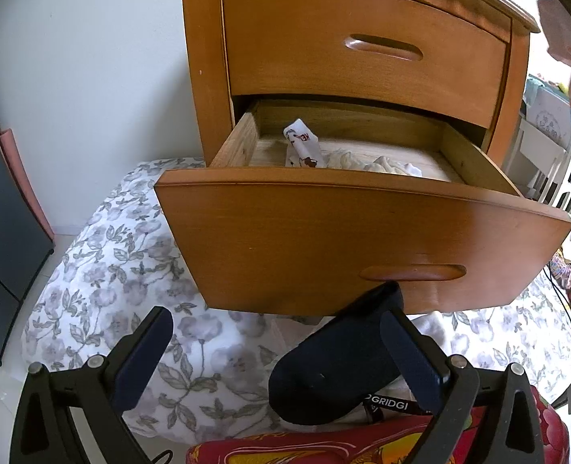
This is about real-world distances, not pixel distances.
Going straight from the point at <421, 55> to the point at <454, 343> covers 41.8cm.
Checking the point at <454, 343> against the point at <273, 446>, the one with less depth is the point at <273, 446>.
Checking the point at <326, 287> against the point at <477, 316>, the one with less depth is the point at <326, 287>.
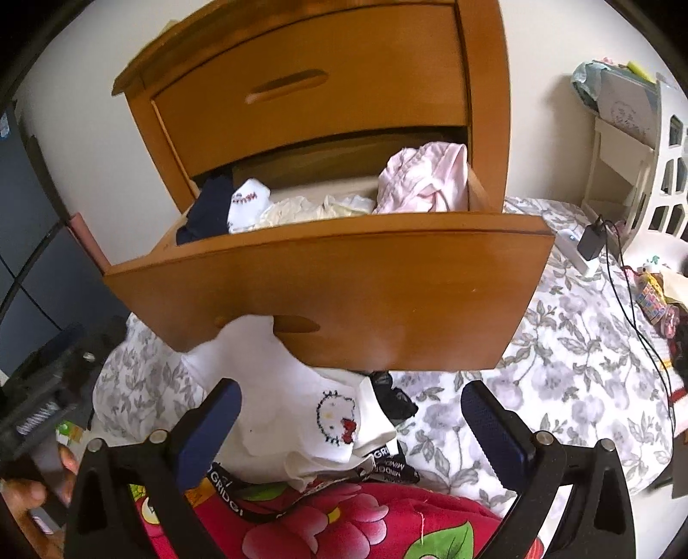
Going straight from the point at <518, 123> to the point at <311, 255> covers 67.1cm.
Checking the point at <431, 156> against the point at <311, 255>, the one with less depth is the point at <311, 255>.
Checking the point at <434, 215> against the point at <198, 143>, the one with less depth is the point at <434, 215>.
